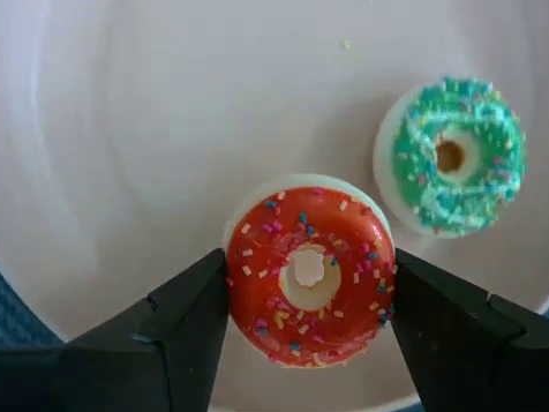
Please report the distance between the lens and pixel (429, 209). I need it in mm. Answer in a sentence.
In camera coordinates, pixel (429, 209) has a depth of 110 mm.
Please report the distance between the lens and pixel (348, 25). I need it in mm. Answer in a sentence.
In camera coordinates, pixel (348, 25) has a depth of 126 mm.
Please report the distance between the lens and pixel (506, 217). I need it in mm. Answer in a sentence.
In camera coordinates, pixel (506, 217) has a depth of 126 mm.
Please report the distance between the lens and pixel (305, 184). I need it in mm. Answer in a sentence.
In camera coordinates, pixel (305, 184) has a depth of 91 mm.
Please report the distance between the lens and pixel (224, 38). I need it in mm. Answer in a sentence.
In camera coordinates, pixel (224, 38) has a depth of 121 mm.
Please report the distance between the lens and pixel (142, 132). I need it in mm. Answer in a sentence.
In camera coordinates, pixel (142, 132) has a depth of 120 mm.
